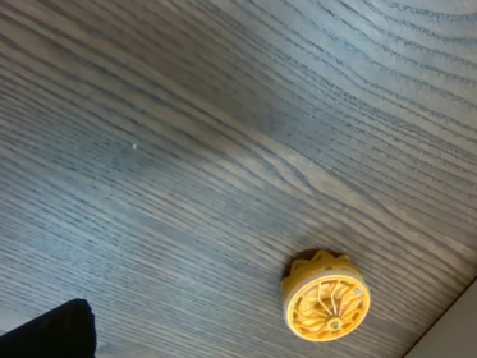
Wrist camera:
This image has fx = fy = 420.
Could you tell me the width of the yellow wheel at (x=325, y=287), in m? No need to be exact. 0.05 m
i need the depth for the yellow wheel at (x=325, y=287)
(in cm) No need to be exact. 24 cm
